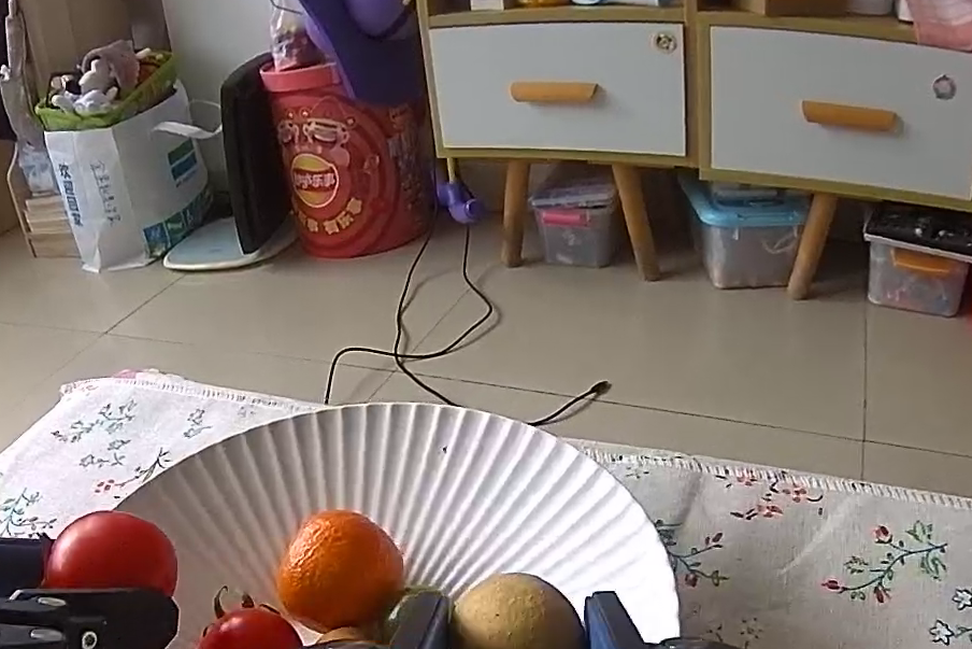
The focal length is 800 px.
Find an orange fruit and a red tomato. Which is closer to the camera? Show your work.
Orange fruit: pixel (339, 575), depth ≈ 23.3 cm
Red tomato: pixel (105, 546), depth ≈ 19.6 cm
Compare the depths: 19.6 < 23.3
Answer: red tomato
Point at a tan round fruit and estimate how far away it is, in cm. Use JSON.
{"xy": [518, 643], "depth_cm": 12.3}
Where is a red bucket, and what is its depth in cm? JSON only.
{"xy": [357, 167], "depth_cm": 121.9}
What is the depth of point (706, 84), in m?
0.91
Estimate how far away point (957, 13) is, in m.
0.76
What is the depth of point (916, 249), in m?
0.94
